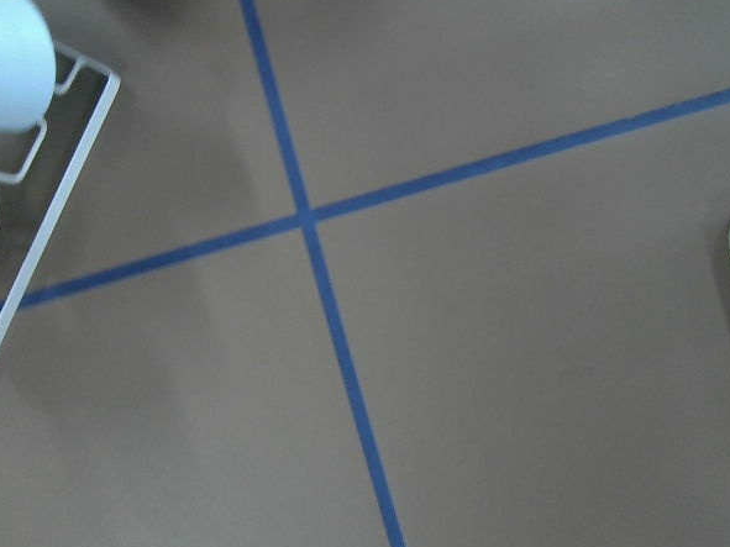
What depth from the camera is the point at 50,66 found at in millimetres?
308

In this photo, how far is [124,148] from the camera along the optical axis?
402mm

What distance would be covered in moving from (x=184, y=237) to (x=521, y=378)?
0.255 m

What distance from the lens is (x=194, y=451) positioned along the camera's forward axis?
15.86 inches

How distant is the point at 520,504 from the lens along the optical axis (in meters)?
0.401

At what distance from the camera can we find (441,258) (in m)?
0.401

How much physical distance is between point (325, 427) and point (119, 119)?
0.852ft

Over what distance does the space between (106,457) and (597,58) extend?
0.442 meters

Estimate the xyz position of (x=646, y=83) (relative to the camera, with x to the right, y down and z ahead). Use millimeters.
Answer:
(197, -133, 400)

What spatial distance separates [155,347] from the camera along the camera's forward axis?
0.403m

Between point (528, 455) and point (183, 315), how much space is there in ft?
0.852

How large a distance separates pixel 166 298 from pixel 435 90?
0.238 metres

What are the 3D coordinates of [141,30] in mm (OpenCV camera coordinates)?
(-156, -170, 402)

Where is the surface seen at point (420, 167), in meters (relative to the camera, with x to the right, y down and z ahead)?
(0.039, -0.074, 0.401)

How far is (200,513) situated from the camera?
40.3cm

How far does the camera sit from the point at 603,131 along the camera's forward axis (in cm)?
40.0

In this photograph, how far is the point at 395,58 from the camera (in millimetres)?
401

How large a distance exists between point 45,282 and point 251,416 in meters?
0.172
